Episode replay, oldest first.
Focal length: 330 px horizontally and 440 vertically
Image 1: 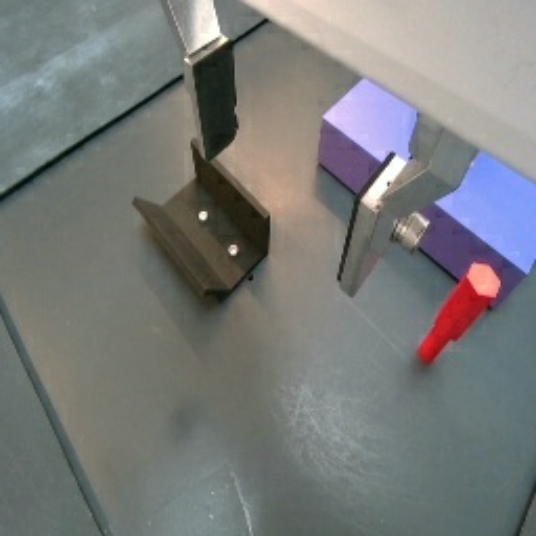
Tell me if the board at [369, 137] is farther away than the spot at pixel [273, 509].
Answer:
Yes
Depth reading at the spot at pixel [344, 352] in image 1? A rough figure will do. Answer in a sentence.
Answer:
It's roughly 31 cm from the lens.
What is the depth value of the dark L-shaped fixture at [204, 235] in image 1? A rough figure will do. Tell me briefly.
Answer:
Estimated at 36 cm.
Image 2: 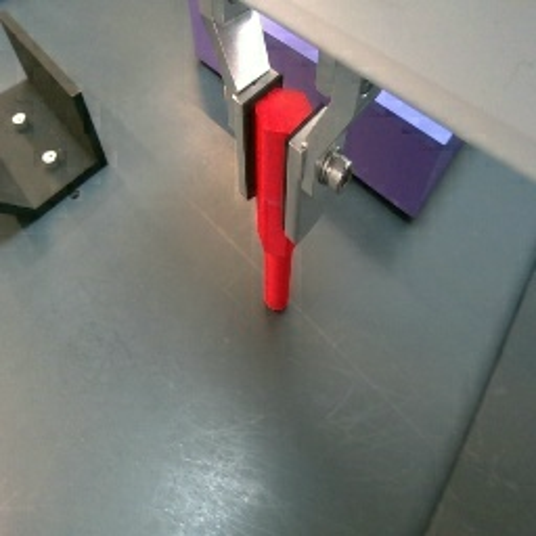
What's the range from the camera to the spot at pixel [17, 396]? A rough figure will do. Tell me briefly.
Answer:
18 cm, roughly.
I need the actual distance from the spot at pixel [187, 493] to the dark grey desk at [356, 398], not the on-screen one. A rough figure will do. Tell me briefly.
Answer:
Roughly 9 cm.
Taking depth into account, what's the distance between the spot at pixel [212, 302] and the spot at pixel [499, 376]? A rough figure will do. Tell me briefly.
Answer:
Around 16 cm, point to point.
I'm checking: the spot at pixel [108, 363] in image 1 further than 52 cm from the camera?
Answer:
No
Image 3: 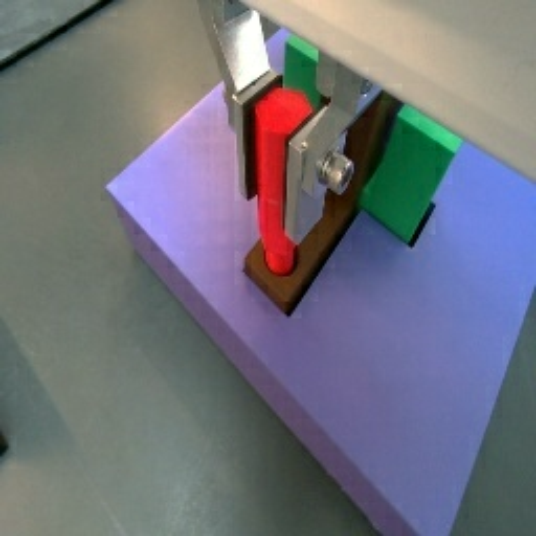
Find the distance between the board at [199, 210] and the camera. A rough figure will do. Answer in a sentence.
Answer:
It's roughly 20 cm from the lens.
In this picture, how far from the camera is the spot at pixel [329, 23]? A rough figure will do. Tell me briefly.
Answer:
Estimated at 8 cm.
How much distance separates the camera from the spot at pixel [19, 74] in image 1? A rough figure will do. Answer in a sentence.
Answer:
That's 39 cm.
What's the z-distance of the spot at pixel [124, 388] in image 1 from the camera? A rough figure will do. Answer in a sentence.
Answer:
I'd estimate 29 cm.
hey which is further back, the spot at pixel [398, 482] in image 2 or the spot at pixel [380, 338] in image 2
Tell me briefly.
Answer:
the spot at pixel [380, 338] in image 2
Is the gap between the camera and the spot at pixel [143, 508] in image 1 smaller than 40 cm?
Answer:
Yes
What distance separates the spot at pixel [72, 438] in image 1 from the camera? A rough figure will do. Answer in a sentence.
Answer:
It's about 28 cm away.
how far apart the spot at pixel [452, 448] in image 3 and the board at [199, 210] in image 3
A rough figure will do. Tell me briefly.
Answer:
Close to 16 cm.
